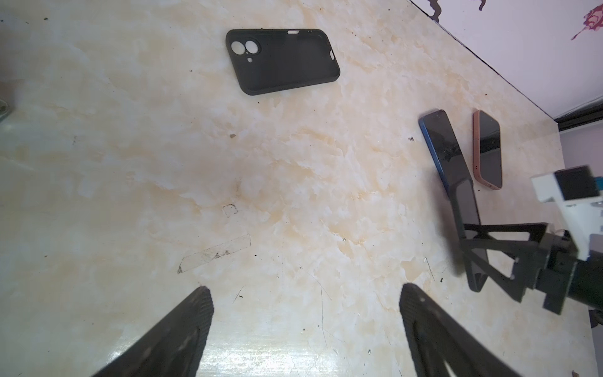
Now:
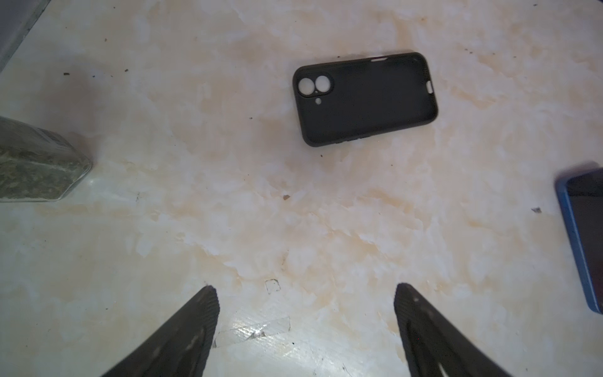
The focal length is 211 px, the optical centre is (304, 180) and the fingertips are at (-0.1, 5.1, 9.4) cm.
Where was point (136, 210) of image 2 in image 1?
[74, 153]
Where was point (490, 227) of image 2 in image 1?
[385, 151]
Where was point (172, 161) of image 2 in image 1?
[112, 107]
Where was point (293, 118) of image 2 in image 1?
[230, 72]
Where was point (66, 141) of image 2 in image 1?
out of view
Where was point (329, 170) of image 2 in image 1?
[267, 114]
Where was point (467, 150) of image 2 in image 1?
[364, 100]
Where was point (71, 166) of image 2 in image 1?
out of view
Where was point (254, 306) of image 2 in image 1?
[215, 229]
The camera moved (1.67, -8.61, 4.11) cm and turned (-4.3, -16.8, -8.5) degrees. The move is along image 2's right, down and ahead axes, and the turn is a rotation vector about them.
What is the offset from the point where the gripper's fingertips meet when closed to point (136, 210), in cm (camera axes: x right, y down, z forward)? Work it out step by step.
In image 1: (74, 153)
Lens distortion: small
Without the rotation = (74, 153) rotated by (4.3, 16.8, 8.5) degrees = (182, 121)
Shift in y = 121 − 210 = -89 px
Pixels from centre = 121 − 180 = -59 px
Depth = (focal length × move down − pixels from centre × move ahead) / shift = (211 × (-8.61) − (-59) × 4.11) / (-89) = (-1816.71 − (-242.49)) / (-89) = -1574.22 / (-89) = 17.7 cm
Right of the camera ≈ -14.2 cm
Down from the camera ≈ 2.4 cm
Offset = (right, down, depth) − fingertips = (-14.2, 2.4, 17.7) − (-0.1, 5.1, 9.4) = (-14.1, -2.7, 8.3) cm
Would closing now pinch that exact spot? no
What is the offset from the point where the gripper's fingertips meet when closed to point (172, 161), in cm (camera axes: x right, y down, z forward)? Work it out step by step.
In image 1: (112, 107)
Lens distortion: small
Without the rotation = (112, 107) rotated by (4.3, 16.8, 8.5) degrees = (211, 84)
Shift in y = 84 − 161 = -77 px
Pixels from centre = 84 − 180 = -96 px
Depth = (focal length × move down − pixels from centre × move ahead) / shift = (211 × (-8.61) − (-96) × 4.11) / (-77) = (-1816.71 − (-394.56)) / (-77) = -1422.15 / (-77) = 18.5 cm
Right of the camera ≈ -11.7 cm
Down from the camera ≈ -1.5 cm
Offset = (right, down, depth) − fingertips = (-11.7, -1.5, 18.5) − (-0.1, 5.1, 9.4) = (-11.6, -6.6, 9.1) cm
Would closing now pinch that exact spot? no
